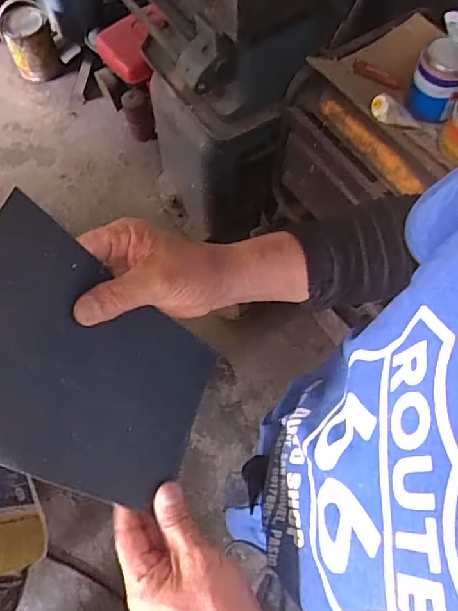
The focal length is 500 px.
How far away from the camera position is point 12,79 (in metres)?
1.96

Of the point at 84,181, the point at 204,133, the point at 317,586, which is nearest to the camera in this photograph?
the point at 317,586

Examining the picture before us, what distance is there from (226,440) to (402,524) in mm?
1209

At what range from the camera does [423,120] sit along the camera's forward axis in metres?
1.02

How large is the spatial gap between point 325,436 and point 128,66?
1.44 meters

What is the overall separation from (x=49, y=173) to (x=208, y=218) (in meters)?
0.66

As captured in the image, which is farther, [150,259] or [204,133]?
[204,133]

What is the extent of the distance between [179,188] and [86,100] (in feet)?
2.06

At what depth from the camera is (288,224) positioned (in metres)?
1.40

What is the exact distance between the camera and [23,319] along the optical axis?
310 millimetres

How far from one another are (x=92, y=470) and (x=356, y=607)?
0.18 metres

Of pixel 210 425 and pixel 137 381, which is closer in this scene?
pixel 137 381

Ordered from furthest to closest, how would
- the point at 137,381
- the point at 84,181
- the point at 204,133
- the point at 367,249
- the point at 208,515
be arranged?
the point at 84,181 → the point at 208,515 → the point at 204,133 → the point at 367,249 → the point at 137,381

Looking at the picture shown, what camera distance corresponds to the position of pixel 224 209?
1548 mm

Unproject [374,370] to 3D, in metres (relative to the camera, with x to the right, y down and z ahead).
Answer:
(0.087, 0.039, 0.302)

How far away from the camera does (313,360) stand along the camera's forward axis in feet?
5.00

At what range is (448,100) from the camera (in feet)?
3.15

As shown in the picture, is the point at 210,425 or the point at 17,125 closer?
the point at 210,425

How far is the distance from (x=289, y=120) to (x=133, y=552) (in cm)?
98.5

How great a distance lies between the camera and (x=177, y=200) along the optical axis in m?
1.64

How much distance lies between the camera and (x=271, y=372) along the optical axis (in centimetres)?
150.7

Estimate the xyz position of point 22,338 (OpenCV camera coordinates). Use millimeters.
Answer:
(-127, 20, 311)

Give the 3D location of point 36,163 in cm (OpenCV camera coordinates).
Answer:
(-70.1, -51.8, 182.1)
